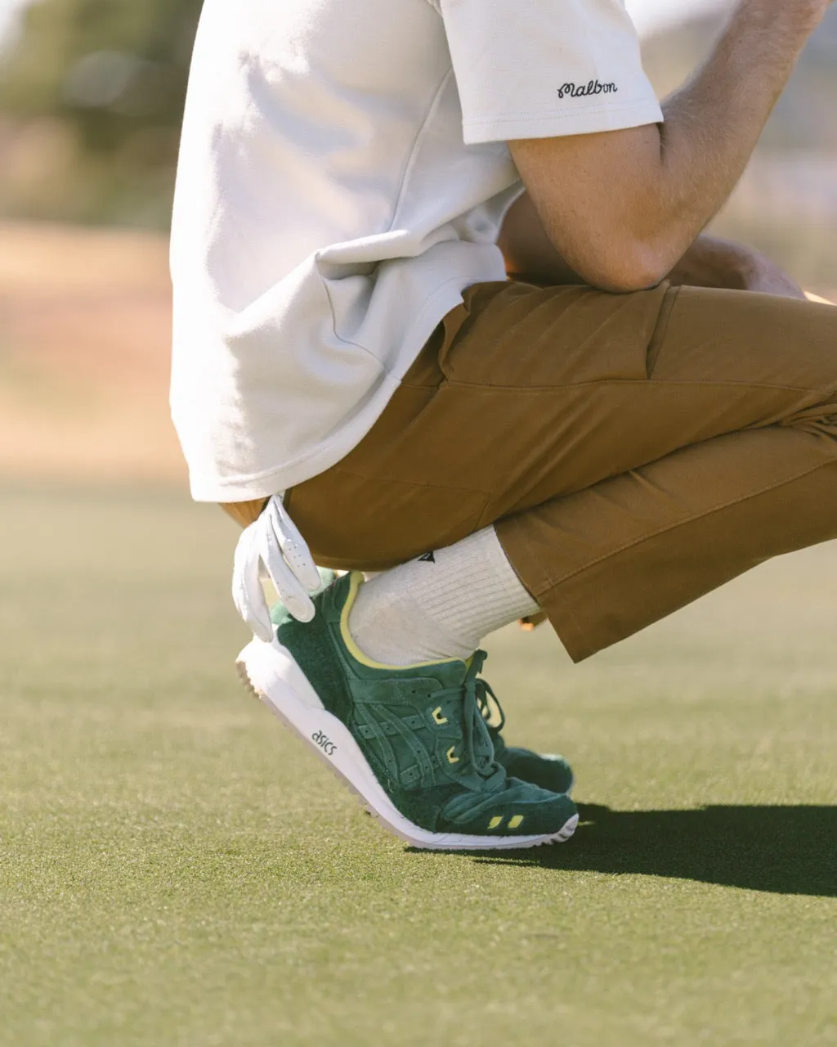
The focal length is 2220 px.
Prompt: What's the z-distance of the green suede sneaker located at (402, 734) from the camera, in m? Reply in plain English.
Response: Depth: 1.66 m.

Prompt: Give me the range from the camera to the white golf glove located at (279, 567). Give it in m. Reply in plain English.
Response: Its depth is about 1.62 m.

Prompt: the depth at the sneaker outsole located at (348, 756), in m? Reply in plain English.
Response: I'd say 1.66 m.

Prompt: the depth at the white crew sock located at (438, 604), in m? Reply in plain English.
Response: It's roughly 1.66 m from the lens.

